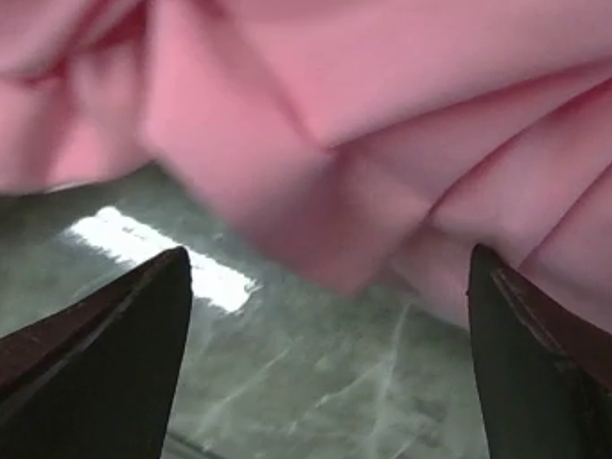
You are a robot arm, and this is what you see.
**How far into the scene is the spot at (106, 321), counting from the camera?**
Around 10.8 centimeters.

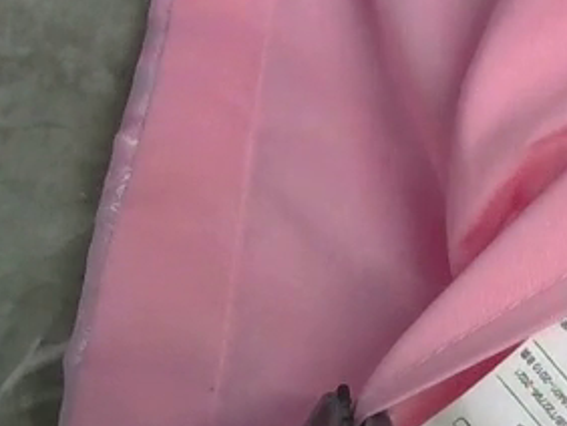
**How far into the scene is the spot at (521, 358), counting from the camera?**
Around 13.5 centimeters.

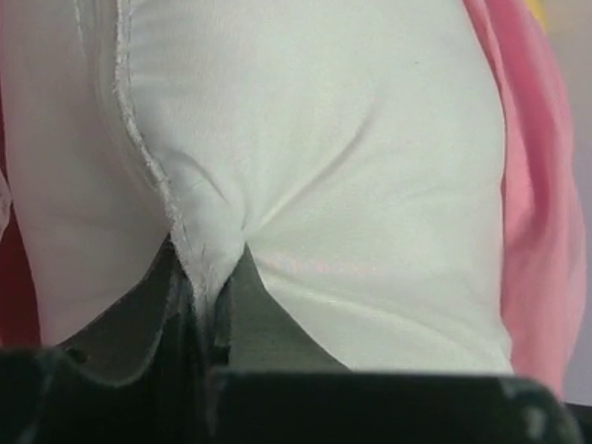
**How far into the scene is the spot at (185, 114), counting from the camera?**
Around 13.7 centimeters.

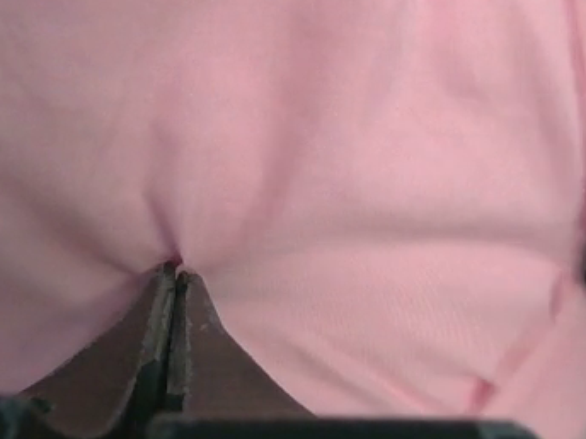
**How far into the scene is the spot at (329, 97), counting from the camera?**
Around 14.5 centimeters.

